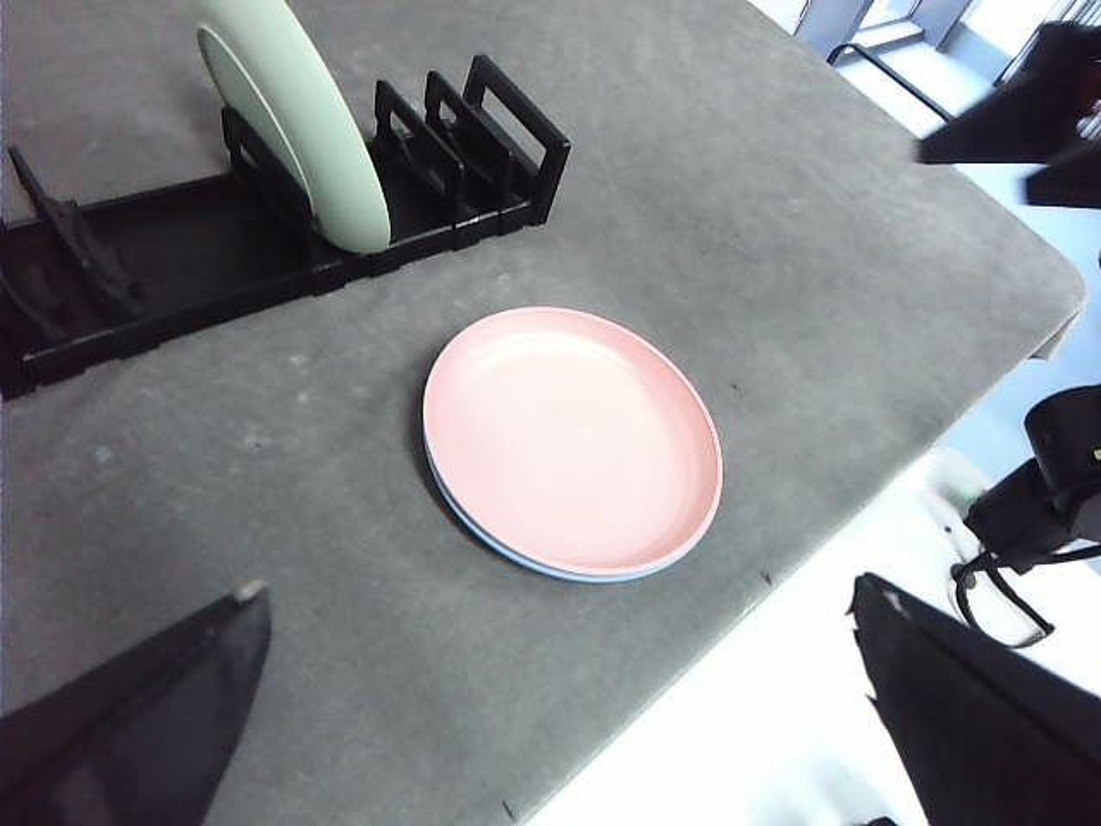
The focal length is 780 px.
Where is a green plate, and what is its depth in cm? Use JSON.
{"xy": [295, 121], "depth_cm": 41.7}
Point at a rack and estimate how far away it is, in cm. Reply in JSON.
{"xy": [157, 258], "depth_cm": 51.6}
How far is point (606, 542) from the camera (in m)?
0.484
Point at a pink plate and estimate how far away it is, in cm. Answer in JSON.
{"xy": [572, 439], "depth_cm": 52.5}
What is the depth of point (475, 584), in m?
0.455
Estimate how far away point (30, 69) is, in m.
0.593
